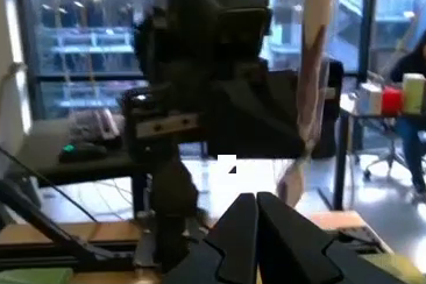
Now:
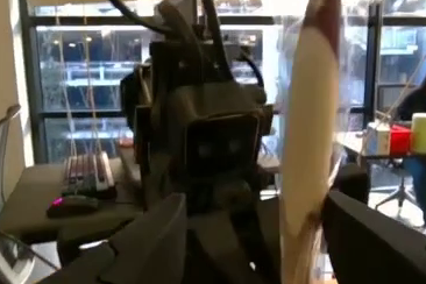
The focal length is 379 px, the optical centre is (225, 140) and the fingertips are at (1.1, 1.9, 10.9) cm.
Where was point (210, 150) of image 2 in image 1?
[228, 39]
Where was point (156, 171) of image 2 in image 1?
[172, 78]
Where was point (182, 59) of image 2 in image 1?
out of view
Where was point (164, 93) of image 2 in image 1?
[181, 4]
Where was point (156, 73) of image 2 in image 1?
out of view
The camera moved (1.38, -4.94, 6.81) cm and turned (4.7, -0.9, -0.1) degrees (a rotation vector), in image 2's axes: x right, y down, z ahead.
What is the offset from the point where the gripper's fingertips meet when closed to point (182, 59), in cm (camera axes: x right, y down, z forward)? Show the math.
In image 1: out of view, so can't triangulate
Depth ≈ 25.2 cm
Right of the camera = (x - centre x) * depth / focal length = (182 - 225) * 25.2 / 379 = -2.9 cm
Down from the camera = (y - centre y) * depth / focal length = (59 - 140) * 25.2 / 379 = -5.4 cm
Offset = (right, down, depth) - fingertips = (-2.9, -5.4, 25.2) - (1.1, 1.9, 10.9) = (-4.0, -7.3, 14.3) cm
If I closed now, would that point be between the fingertips? no
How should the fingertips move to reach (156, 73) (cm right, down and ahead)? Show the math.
In image 1: out of view, so can't triangulate
Depth ≈ 26.4 cm
Right of the camera = (x - centre x) * depth / focal length = (156 - 225) * 26.4 / 379 = -4.8 cm
Down from the camera = (y - centre y) * depth / focal length = (73 - 140) * 26.4 / 379 = -4.7 cm
Offset = (right, down, depth) - fingertips = (-4.8, -4.7, 26.4) - (1.1, 1.9, 10.9) = (-5.9, -6.6, 15.5) cm
If I closed now, would that point be between the fingertips? no
